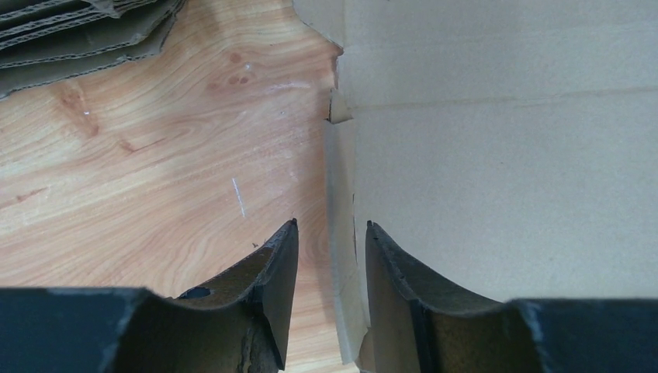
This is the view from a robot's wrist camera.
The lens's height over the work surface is 6.9 inches.
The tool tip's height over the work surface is 1.5 inches.
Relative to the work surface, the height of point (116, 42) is 2.2 inches.
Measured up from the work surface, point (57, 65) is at 2.1 inches.
